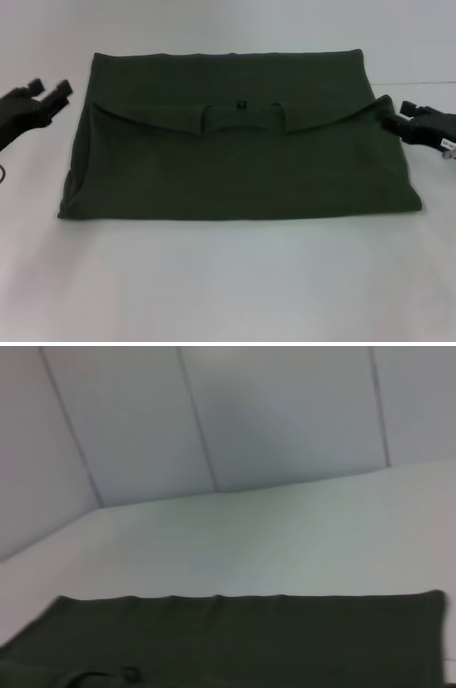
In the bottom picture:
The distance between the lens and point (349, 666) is 367mm.
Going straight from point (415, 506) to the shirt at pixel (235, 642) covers 382mm.
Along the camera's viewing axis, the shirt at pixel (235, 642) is 442mm out.
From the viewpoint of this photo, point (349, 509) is 717mm away.
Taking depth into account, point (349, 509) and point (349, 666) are 389mm apart.
